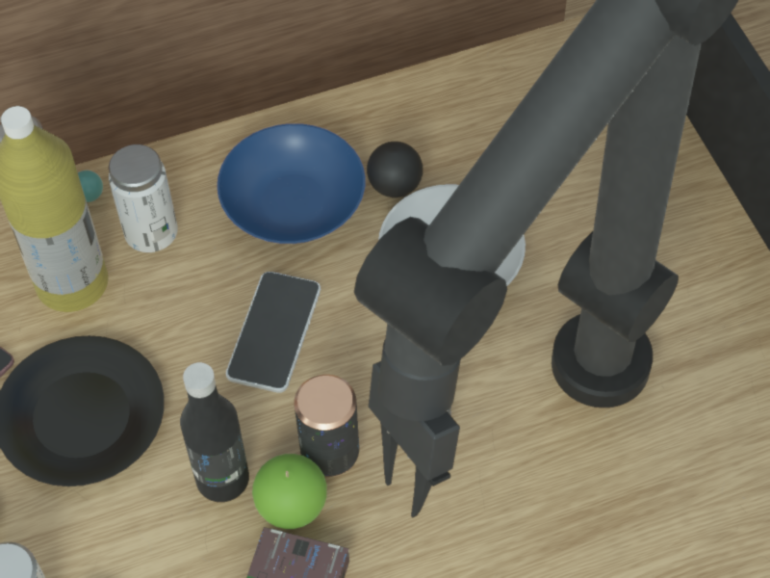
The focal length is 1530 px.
### Of the ball seen at (90, 185) and the spot at (320, 492), which has the smaller depth?
The spot at (320, 492).

### Which object lies further away from the lens, the spot at (148, 334) or the spot at (512, 115)?
The spot at (148, 334).

### the spot at (386, 308) further from lens than the can seen at (327, 423)
True or false?
False.

